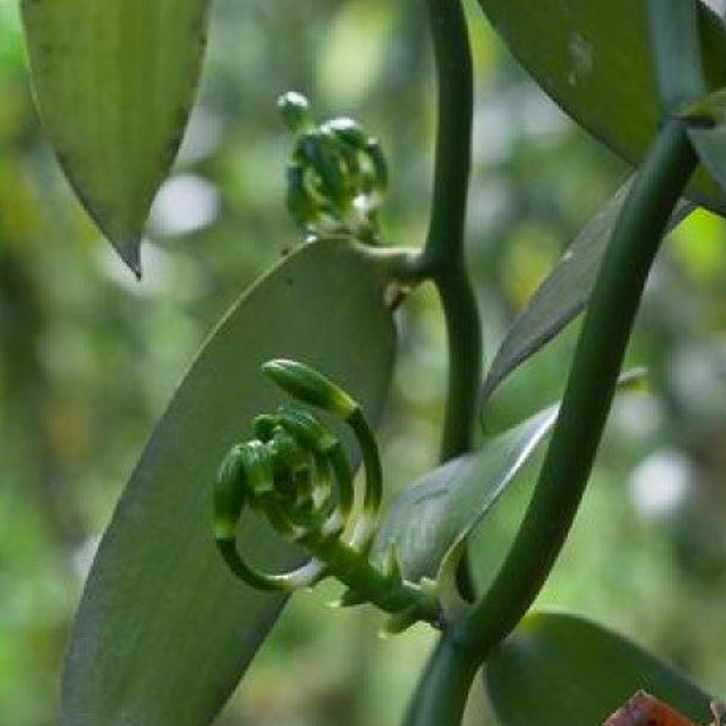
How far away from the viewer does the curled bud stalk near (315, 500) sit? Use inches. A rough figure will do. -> ~25in
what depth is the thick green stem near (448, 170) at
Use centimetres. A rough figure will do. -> ~76cm
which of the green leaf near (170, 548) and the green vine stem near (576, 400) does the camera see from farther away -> The green leaf
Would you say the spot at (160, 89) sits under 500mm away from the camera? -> Nope
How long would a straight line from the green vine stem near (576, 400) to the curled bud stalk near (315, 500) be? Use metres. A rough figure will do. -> ~0.06m
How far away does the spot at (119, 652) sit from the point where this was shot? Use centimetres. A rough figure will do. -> ~69cm
